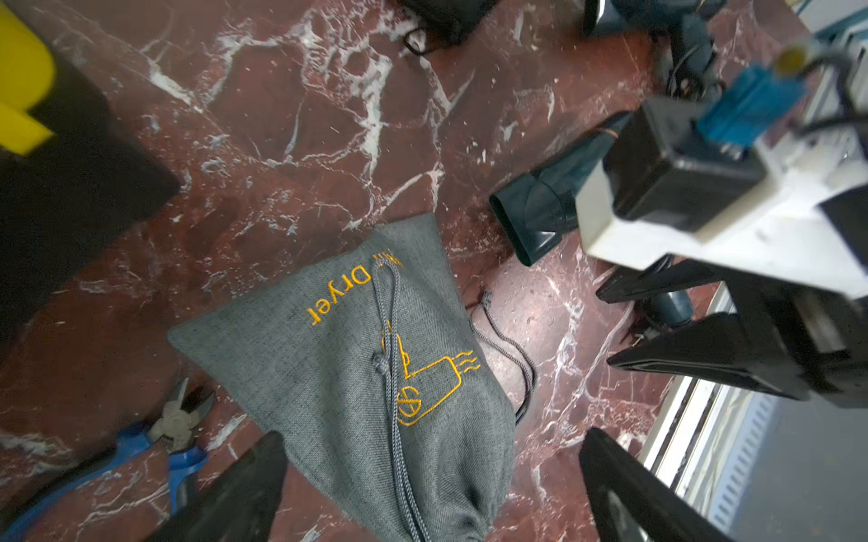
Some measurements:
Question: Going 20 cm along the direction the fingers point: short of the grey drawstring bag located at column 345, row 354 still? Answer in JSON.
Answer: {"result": false}

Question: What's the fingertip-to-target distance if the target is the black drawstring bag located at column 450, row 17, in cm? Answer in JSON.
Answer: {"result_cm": 32.6}

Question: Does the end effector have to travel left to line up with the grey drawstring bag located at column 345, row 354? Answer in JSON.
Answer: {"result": true}

